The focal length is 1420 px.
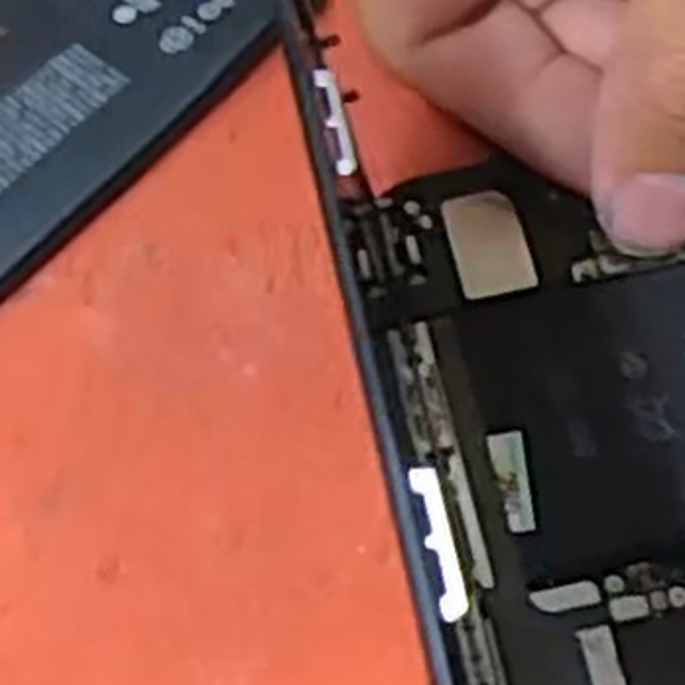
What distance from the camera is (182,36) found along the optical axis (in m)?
0.244

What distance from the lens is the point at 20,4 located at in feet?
0.830

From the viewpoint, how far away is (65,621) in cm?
20.6

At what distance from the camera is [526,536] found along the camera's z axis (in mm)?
201

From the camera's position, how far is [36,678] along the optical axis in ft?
0.666

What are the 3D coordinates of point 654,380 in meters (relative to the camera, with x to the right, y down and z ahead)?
(0.047, 0.006, 0.211)

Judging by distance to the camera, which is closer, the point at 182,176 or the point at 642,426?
the point at 642,426

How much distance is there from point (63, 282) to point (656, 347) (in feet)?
0.309

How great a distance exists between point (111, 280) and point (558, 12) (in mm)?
84

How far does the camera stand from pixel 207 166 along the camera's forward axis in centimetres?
23.8

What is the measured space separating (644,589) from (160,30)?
0.124 m

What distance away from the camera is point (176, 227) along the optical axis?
0.767 feet

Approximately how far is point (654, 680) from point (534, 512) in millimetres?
28

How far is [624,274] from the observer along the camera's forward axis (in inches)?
8.66

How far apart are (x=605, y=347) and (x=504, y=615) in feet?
0.145

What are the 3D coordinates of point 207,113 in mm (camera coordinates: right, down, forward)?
(-23, -39, 240)

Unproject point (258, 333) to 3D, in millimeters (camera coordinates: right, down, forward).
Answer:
(-13, -2, 224)

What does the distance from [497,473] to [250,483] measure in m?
0.036

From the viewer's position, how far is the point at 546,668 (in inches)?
7.60
